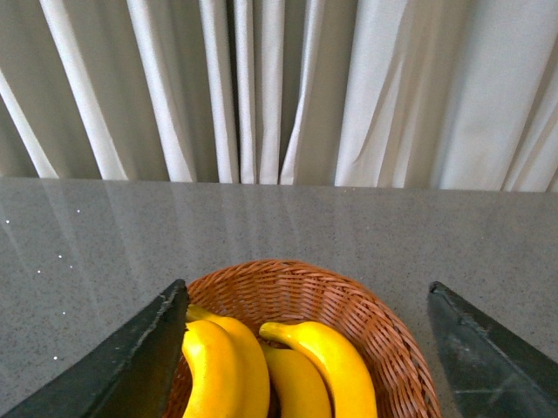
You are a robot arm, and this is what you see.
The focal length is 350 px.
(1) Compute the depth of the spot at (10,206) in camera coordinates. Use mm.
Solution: About 579 mm.
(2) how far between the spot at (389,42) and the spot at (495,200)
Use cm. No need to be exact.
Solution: Just about 32 cm.
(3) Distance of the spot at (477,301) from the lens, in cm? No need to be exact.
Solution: About 39 cm from the camera.
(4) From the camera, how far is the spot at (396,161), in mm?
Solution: Its depth is about 588 mm.
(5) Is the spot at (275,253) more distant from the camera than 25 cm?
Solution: yes
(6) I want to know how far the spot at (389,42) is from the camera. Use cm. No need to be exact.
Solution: The depth is 46 cm.
